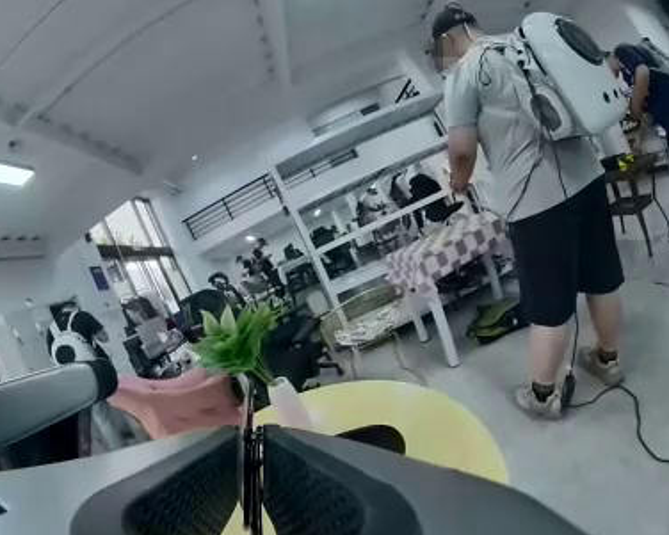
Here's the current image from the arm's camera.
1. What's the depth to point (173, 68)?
5.6 feet
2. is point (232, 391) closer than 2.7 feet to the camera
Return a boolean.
false
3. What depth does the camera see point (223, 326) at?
1.3 feet
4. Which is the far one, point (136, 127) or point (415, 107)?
point (415, 107)
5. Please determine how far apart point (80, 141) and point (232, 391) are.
8.0 feet
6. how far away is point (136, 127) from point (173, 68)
2.4 feet
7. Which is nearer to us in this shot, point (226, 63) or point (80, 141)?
point (80, 141)
